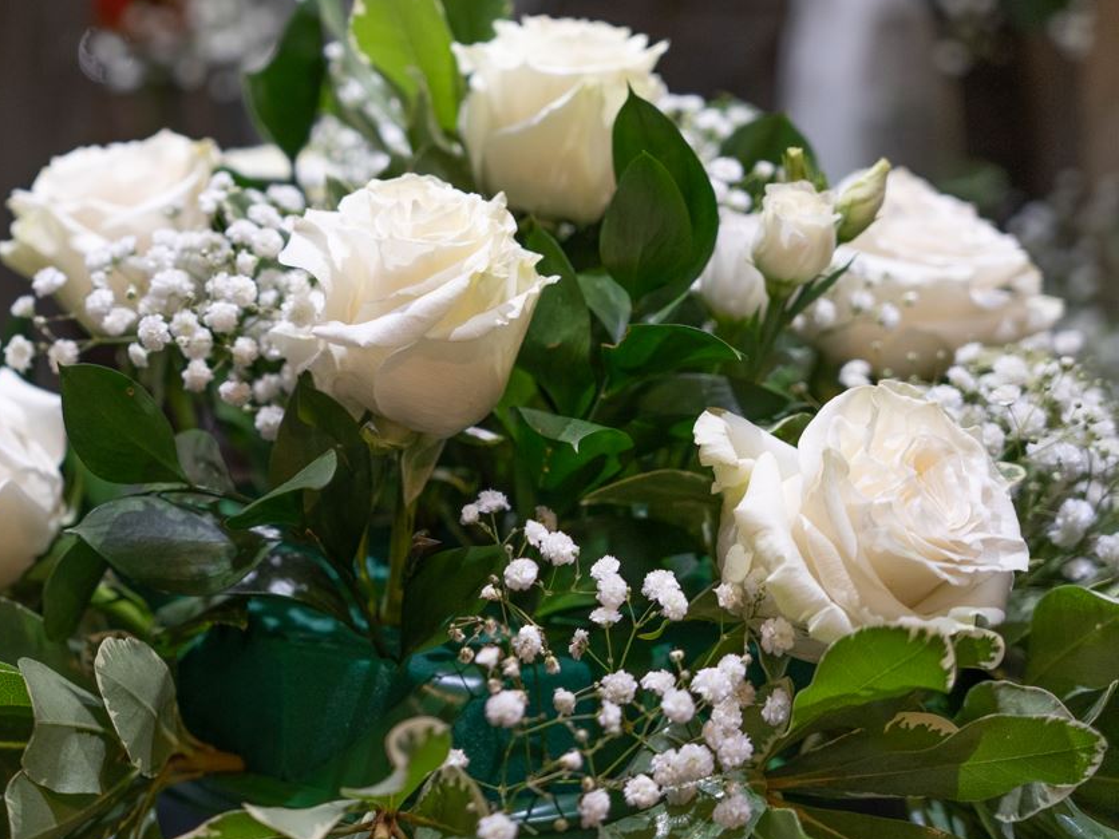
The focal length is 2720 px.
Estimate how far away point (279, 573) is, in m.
0.65
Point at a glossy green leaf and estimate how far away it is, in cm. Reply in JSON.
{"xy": [170, 545], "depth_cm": 64.1}
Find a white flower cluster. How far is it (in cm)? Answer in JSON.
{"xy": [617, 700], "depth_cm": 59.3}
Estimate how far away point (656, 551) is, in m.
0.66
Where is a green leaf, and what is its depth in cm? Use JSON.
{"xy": [948, 758], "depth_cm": 60.4}
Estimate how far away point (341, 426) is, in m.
0.64
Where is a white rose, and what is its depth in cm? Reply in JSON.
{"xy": [864, 517], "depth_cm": 59.7}
